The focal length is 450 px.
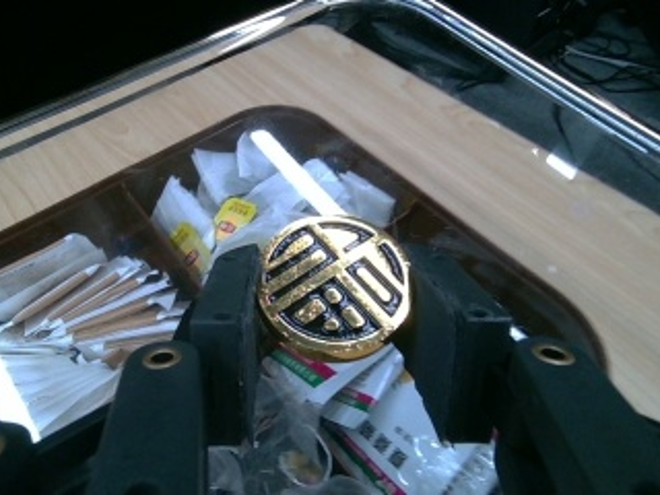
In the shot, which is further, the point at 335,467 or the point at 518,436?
the point at 335,467

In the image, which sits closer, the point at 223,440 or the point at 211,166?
the point at 223,440

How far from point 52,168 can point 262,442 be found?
297 millimetres

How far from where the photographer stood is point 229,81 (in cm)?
42.3

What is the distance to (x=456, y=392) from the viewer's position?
76mm

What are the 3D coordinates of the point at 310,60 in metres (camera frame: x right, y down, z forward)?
(-0.020, -0.187, 0.448)

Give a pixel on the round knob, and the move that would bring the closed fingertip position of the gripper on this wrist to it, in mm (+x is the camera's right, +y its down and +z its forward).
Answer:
(333,285), offset (2, 1, -19)

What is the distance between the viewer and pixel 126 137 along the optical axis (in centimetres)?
37.2

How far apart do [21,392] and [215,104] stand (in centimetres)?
29.3

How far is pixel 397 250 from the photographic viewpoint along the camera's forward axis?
98 mm

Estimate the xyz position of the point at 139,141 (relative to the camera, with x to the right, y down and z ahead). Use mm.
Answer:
(-163, -91, 369)

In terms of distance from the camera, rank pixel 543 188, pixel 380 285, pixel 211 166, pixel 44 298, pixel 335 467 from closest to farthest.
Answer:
pixel 380 285
pixel 335 467
pixel 44 298
pixel 211 166
pixel 543 188

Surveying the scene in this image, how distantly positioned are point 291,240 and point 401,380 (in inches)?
5.28

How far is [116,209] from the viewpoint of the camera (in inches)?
10.30

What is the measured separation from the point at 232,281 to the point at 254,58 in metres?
0.418

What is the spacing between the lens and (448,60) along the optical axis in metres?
1.496

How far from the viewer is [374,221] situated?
0.908 ft

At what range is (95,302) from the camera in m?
0.233
